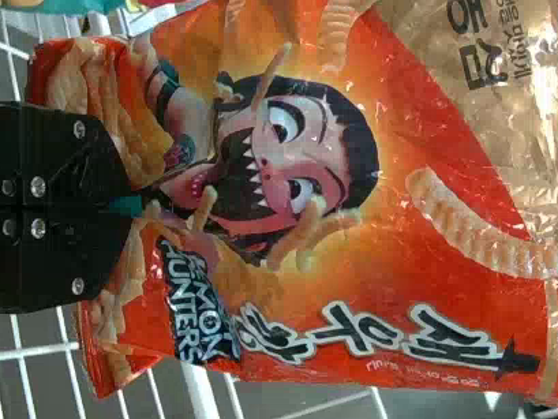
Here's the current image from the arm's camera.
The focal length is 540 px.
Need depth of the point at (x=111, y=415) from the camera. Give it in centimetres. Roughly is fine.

Roughly 45 centimetres from the viewpoint.

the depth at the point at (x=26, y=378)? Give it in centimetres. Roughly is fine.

40 centimetres from the camera.

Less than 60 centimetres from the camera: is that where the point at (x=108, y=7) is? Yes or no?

yes

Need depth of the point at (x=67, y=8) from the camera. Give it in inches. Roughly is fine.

About 11 inches.

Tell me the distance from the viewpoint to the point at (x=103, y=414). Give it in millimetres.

Roughly 444 millimetres.

